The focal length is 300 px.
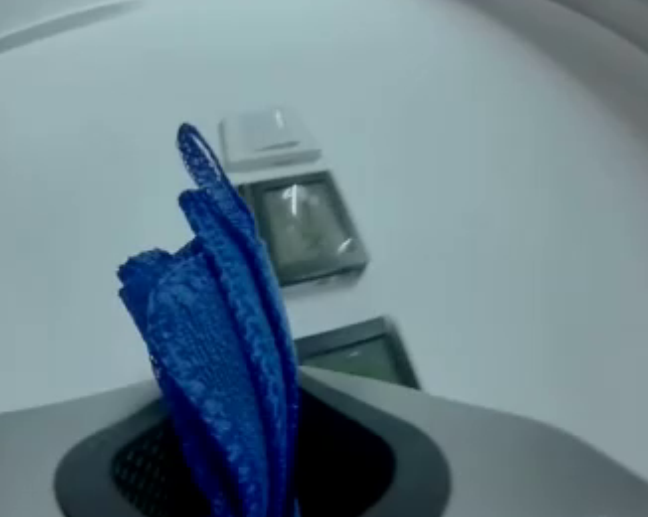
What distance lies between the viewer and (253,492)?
7.0 cm

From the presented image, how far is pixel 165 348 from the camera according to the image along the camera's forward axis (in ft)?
0.230

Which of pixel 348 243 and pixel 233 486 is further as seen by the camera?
pixel 348 243

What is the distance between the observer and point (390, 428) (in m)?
0.072

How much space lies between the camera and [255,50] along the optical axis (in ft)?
1.352

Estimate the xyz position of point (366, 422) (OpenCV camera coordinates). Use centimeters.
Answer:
(1.2, 4.2, 7.4)

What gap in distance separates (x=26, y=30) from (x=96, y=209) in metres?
1.214

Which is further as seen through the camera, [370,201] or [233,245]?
[370,201]

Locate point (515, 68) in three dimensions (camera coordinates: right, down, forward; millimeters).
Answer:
(422, -383, 523)

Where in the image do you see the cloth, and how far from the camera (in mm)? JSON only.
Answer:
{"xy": [225, 374], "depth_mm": 76}

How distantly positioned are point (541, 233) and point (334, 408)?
266mm

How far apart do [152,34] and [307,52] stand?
35.8 centimetres

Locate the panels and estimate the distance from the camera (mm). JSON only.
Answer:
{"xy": [315, 225], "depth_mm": 214}

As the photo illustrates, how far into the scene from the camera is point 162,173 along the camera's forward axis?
233 mm

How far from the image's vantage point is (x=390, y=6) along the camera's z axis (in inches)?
27.86

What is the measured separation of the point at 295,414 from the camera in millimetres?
87

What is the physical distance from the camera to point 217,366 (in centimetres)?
7.6

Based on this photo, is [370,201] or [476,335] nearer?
[476,335]

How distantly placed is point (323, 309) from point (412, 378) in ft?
0.216
